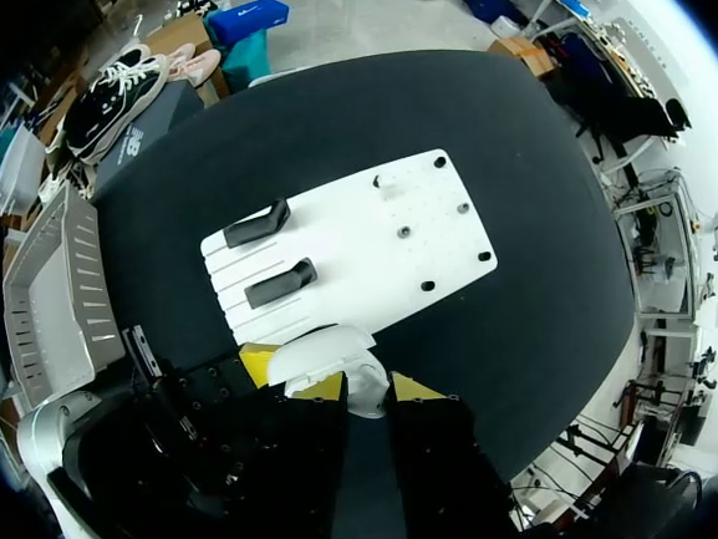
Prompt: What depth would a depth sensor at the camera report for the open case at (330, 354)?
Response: Estimated at 11.0 cm.

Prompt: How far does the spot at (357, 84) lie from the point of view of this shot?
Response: About 28.9 cm.

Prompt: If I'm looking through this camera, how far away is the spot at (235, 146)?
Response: Its depth is about 26.1 cm.

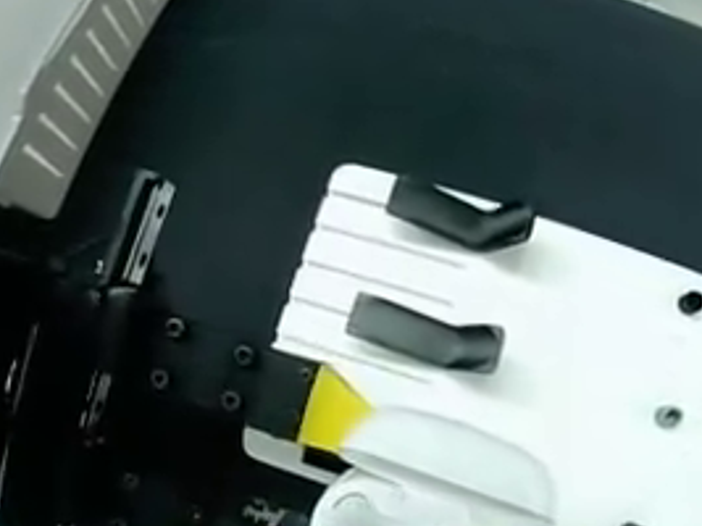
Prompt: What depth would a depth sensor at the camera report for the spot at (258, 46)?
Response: Estimated at 33.8 cm.

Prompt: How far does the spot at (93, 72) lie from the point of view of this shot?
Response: About 31.1 cm.

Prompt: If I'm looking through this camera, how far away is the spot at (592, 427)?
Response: Its depth is about 24.3 cm.

